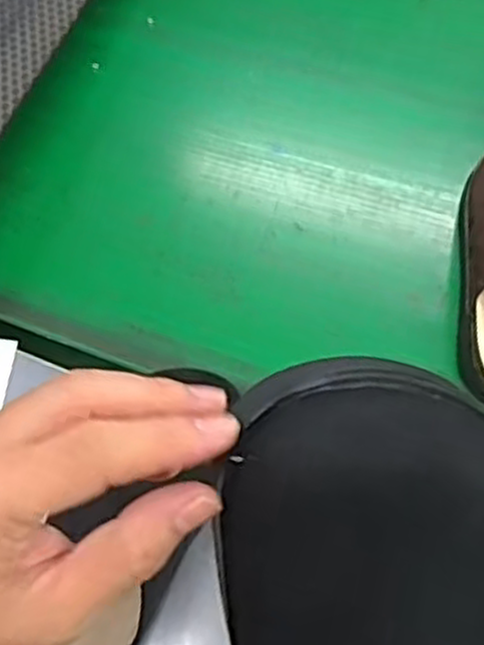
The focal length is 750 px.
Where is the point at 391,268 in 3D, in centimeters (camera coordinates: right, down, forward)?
(13.8, -5.2, 72.2)

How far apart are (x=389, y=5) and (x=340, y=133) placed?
0.646 ft

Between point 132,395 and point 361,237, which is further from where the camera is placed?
point 361,237

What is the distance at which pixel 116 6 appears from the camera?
84.4 cm

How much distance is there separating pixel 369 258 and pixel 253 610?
51.3cm

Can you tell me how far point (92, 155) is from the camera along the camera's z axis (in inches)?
30.60

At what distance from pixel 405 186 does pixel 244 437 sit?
1.855 feet

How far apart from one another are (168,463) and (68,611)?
5.4cm

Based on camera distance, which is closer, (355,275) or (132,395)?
(132,395)

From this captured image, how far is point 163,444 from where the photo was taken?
22.8 cm

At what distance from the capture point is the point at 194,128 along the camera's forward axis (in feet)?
2.60

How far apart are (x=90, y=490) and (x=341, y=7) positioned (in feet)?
2.56

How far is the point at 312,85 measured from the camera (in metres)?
0.81

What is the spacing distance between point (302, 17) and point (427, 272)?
0.35 m

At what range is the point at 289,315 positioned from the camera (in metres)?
0.72

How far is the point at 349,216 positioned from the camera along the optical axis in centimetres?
74.2

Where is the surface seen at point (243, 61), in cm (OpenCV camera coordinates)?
(0.2, -29.6, 82.7)

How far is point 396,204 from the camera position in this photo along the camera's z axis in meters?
0.75

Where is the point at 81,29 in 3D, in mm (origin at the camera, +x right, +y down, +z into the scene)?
(-185, -341, 824)

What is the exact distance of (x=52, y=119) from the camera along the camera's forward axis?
78.1 centimetres

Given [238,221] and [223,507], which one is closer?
[223,507]
